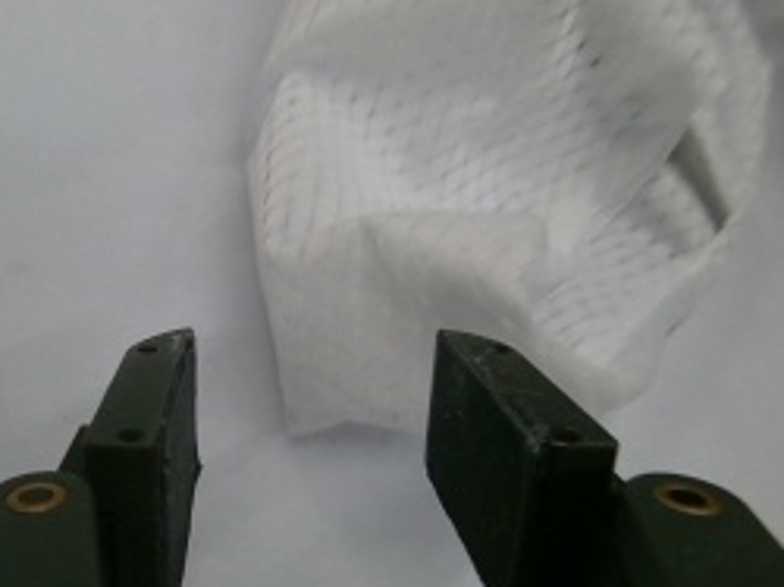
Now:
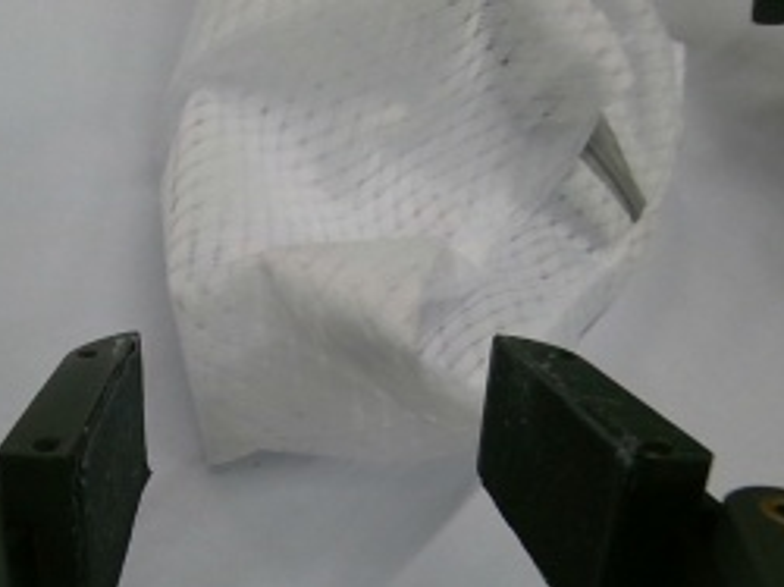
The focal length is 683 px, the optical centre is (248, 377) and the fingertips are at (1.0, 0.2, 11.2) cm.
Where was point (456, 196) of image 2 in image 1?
[538, 194]
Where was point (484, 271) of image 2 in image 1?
[571, 263]
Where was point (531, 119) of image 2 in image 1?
[618, 121]
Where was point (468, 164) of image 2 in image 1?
[551, 164]
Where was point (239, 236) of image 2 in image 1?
[333, 208]
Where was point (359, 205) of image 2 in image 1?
[442, 196]
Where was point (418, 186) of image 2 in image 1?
[500, 182]
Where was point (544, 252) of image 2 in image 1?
[625, 255]
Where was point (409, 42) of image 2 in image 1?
[502, 36]
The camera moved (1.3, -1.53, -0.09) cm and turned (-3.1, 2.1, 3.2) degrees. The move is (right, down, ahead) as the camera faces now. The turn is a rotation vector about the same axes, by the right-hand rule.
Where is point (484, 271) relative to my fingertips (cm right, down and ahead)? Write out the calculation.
Same point in image 1: (571, 263)
Lens distortion: small
Corrected for the turn = (571, 263) rotated by (3.1, -2.1, -3.2) degrees = (536, 210)
Disparity in y = 210 − 271 = -61 px
Pixels from centre = 210 − 377 = -167 px
Depth = (focal length × move down − pixels from centre × move ahead) / disparity = (683 × (-1.53) − (-167) × (-0.09)) / (-61) = (-1044.99 − 15.03) / (-61) = -1060.02 / (-61) = 17.4 cm
Right of the camera = (x − centre x) × depth / focal length = (484 − 248) × 17.4 / 683 = 6.0 cm
Down from the camera = (y − centre y) × depth / focal length = (271 − 377) × 17.4 / 683 = -2.7 cm
From the fingertips = (right, down, depth) − fingertips = (6.0, -2.7, 17.4) − (1.0, 0.2, 11.2) = (5.0, -2.9, 6.2) cm
Between the fingers? no
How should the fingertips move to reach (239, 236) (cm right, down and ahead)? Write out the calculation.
Same point in image 1: (333, 208)
Lens distortion: small
Corrected for the turn = (333, 208) rotated by (3.1, -2.1, -3.2) degrees = (298, 165)
Disparity in y = 165 − 236 = -71 px
Pixels from centre = 165 − 377 = -212 px
Depth = (focal length × move down − pixels from centre × move ahead) / disparity = (683 × (-1.53) − (-212) × (-0.09)) / (-71) = (-1044.99 − 19.08) / (-71) = -1064.07 / (-71) = 15.0 cm
Right of the camera = (x − centre x) × depth / focal length = (239 − 248) × 15.0 / 683 = -0.2 cm
Down from the camera = (y − centre y) × depth / focal length = (236 − 377) × 15.0 / 683 = -3.1 cm
From the fingertips = (right, down, depth) − fingertips = (-0.2, -3.1, 15.0) − (1.0, 0.2, 11.2) = (-1.2, -3.3, 3.8) cm
Between the fingers? no
